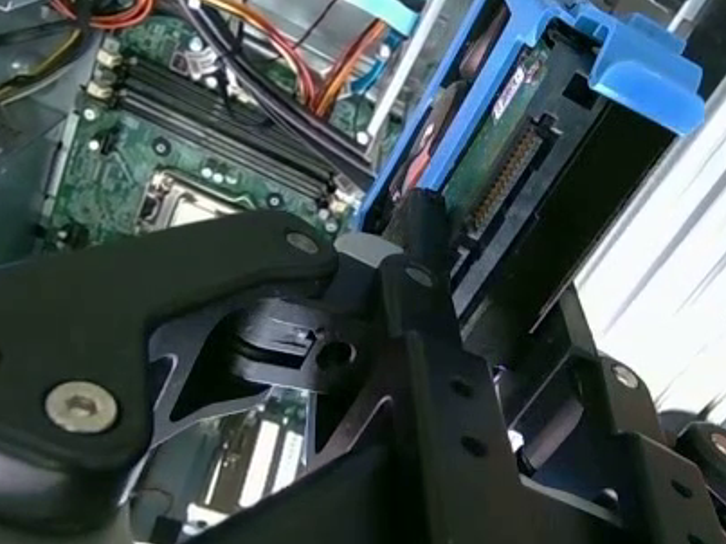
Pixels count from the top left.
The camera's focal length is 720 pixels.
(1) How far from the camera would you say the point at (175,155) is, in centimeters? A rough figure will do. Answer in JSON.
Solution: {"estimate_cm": 45}
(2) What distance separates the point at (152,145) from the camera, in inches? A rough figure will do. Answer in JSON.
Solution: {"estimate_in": 18}
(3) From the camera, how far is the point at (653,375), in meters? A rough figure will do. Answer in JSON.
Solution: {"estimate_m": 0.53}
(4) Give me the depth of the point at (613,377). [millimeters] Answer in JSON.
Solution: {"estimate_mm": 119}
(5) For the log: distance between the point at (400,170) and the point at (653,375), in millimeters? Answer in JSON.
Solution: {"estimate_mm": 416}
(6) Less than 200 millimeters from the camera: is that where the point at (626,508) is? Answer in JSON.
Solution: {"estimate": true}
